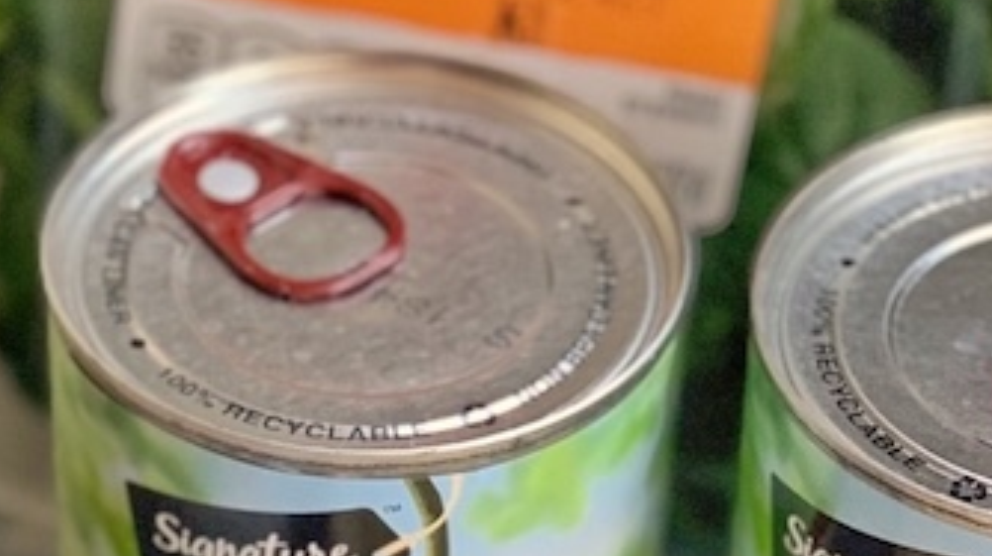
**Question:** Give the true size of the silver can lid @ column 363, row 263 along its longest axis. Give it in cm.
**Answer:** About 7.6 cm, I think.

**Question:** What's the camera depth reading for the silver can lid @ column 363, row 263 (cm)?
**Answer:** Its depth is about 59.1 cm.

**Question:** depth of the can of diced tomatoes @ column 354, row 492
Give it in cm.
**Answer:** I'd estimate 56.4 cm.

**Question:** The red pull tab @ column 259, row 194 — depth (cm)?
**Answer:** 59.9 cm, roughly.

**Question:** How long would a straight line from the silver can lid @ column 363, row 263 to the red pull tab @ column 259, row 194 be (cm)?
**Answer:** Estimated: 1.7 cm.

